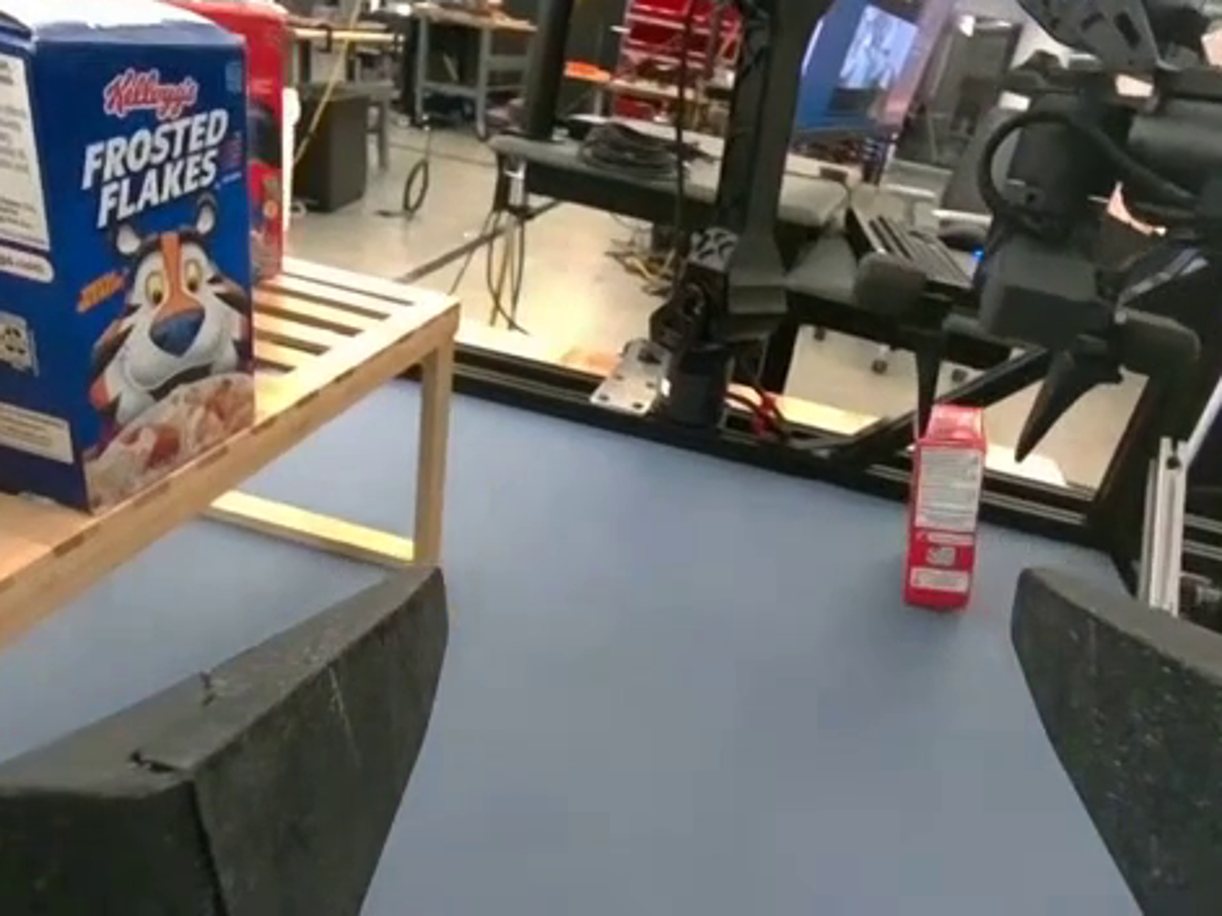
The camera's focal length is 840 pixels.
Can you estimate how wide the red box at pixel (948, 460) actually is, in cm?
4.0
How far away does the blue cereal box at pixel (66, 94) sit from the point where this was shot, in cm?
18.4
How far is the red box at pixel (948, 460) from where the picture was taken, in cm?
52.6
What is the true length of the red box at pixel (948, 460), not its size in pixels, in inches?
5.4
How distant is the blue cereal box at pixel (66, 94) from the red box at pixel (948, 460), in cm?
47.0
